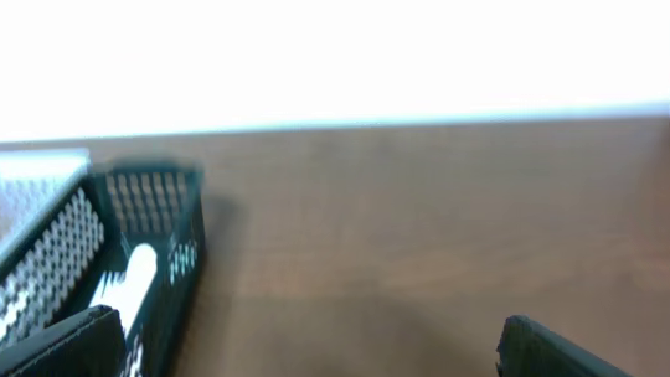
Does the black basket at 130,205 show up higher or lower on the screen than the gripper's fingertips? Higher
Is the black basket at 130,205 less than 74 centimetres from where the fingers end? Yes
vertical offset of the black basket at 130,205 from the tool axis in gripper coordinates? Down 10.9 centimetres
